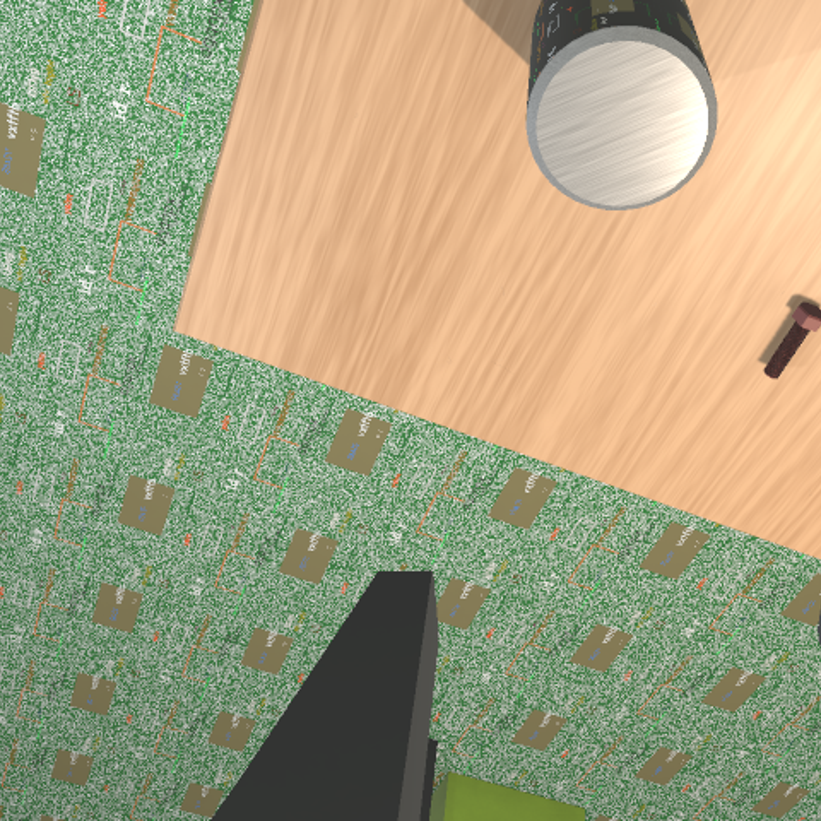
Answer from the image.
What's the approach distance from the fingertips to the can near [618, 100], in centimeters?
Approximately 29.8 centimeters.
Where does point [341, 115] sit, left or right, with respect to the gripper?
Pretty sure it's left.
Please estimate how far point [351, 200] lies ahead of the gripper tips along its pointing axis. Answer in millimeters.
That'd be 422 millimeters.
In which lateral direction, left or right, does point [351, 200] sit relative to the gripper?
Hmm, left.
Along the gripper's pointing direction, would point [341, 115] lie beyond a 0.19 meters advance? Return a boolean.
True
